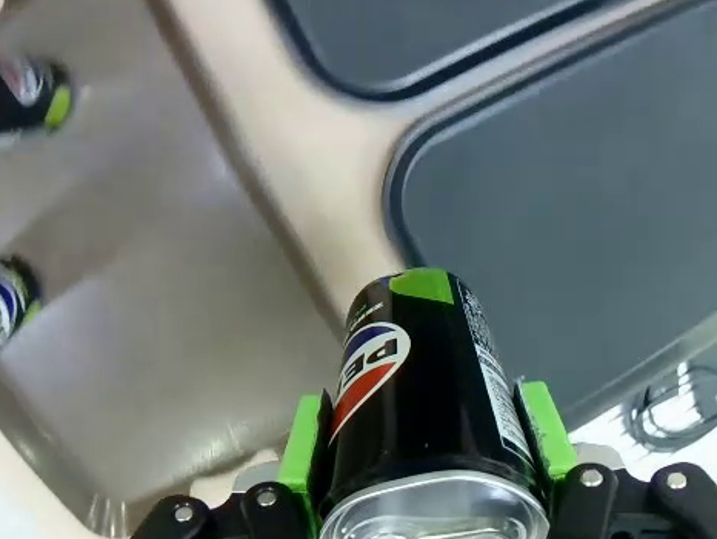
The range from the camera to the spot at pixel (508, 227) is 35.9 centimetres.
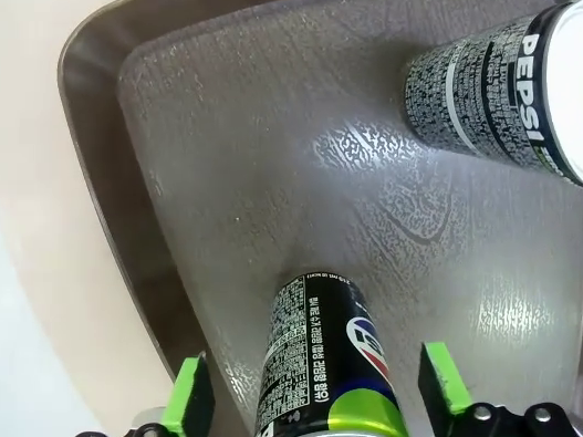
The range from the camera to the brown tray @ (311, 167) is 19.4 centimetres.
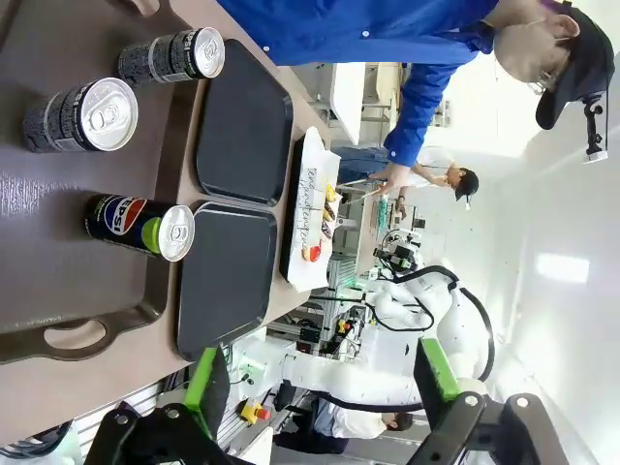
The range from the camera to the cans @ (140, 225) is 27.5 centimetres.
